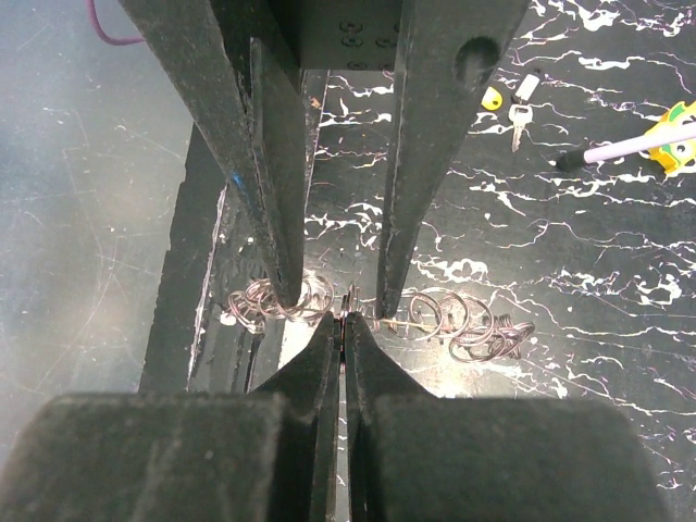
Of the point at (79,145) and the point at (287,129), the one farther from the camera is the point at (79,145).
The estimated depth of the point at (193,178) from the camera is 0.493 m.
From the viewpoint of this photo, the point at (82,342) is 0.482 m away.
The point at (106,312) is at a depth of 0.484 m.
